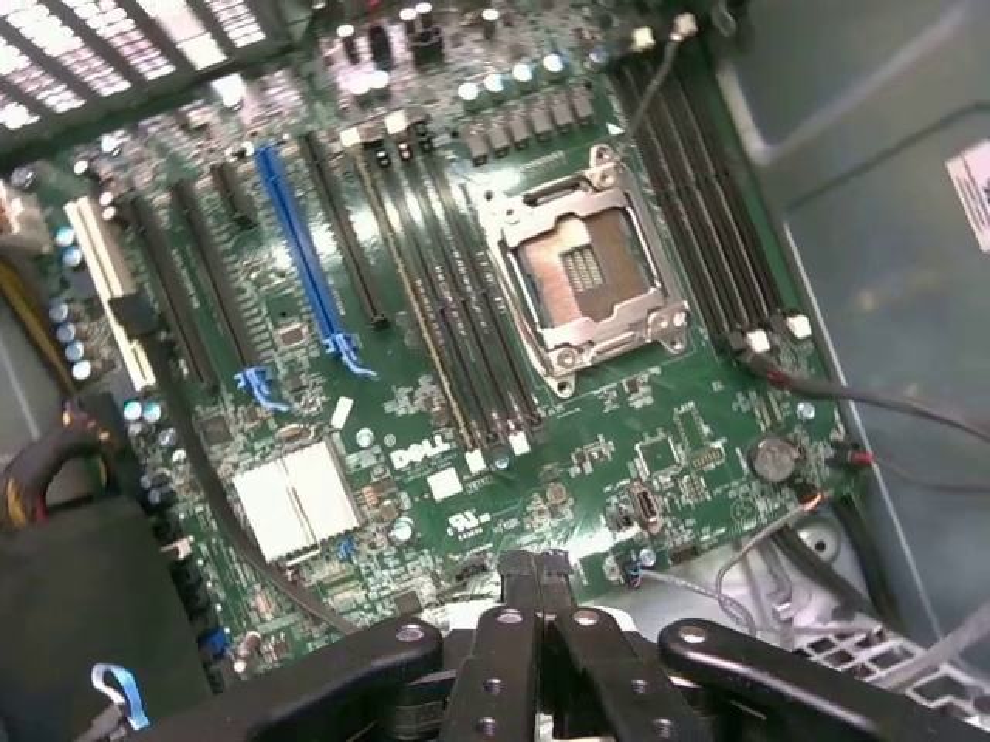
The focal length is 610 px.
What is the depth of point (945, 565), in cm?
26.2
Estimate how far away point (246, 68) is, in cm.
27.8
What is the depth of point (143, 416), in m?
0.267
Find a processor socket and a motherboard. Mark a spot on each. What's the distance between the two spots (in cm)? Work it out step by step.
Processor socket: pixel (585, 277), depth: about 28.1 cm
Motherboard: pixel (455, 286), depth: about 27.7 cm
Gap across the image: about 6.0 cm
Depth gap = 28.1 - 27.7 = 0.4 cm
Straight-line distance = sqrt(gap across the image^2 + depth gap^2) = sqrt(6.0^2 + 0.4^2) = 6.0 cm
